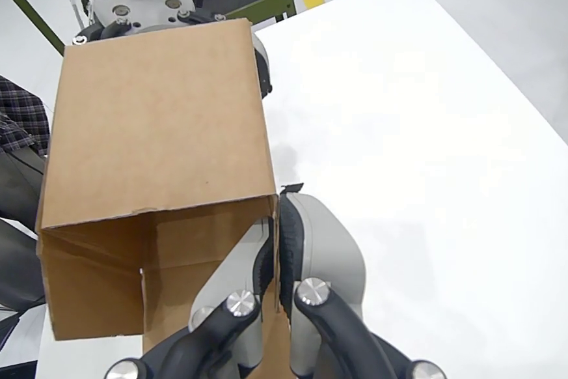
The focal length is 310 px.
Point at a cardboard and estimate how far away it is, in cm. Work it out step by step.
Location: (159, 172)
Edge pixels: (40, 208), (272, 171)
Apparent size = √((272 - 40)² + (208 - 171)²) = 235 px
Real size ≈ 8.3 cm
Depth = focal length · real size / apparent size = 310 · 8.3 / 235 = 10.9 cm
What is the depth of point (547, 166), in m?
0.28
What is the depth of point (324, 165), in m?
0.35
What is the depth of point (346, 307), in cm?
8.0
